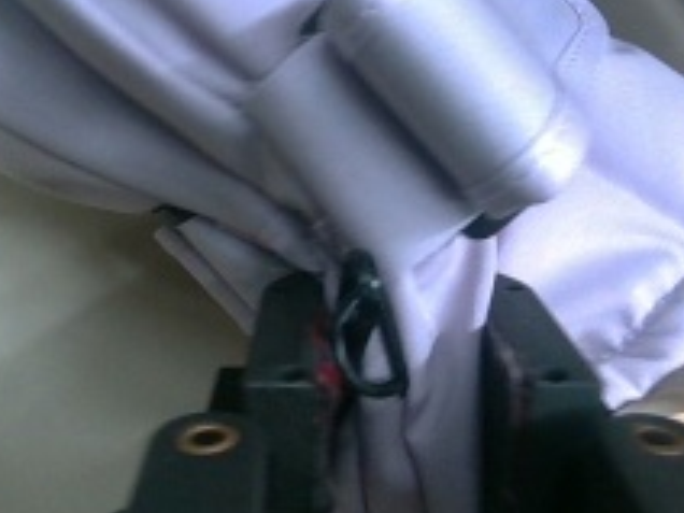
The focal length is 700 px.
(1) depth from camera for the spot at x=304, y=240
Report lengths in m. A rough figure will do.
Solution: The spot at x=304, y=240 sits about 0.10 meters away.
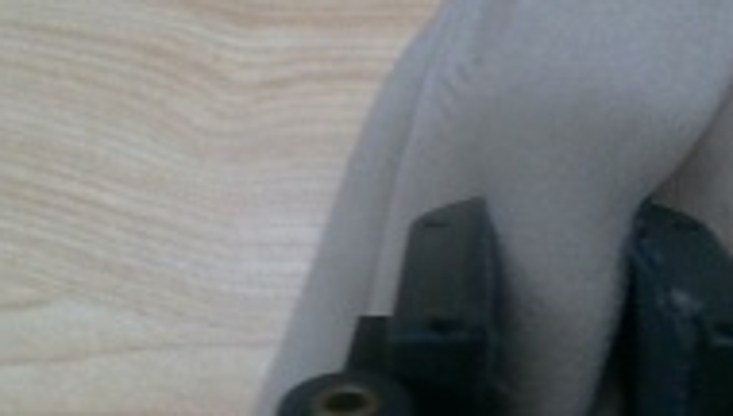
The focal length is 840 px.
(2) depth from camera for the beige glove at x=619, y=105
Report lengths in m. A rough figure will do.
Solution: The beige glove at x=619, y=105 sits about 0.09 meters away.
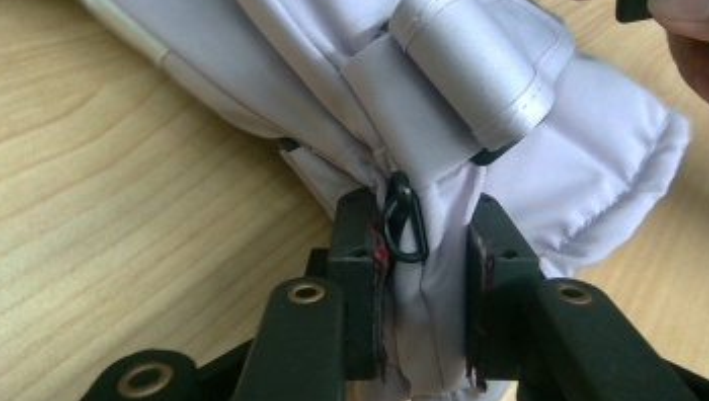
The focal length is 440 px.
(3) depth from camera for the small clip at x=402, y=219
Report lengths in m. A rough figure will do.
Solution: The small clip at x=402, y=219 sits about 0.09 meters away.
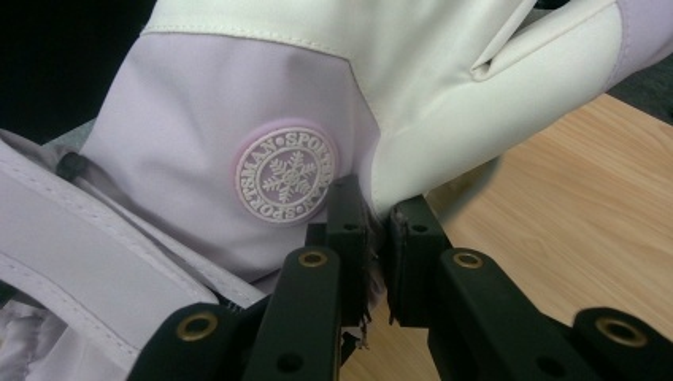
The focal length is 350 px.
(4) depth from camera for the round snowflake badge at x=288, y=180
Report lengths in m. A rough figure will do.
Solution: The round snowflake badge at x=288, y=180 sits about 0.09 meters away.
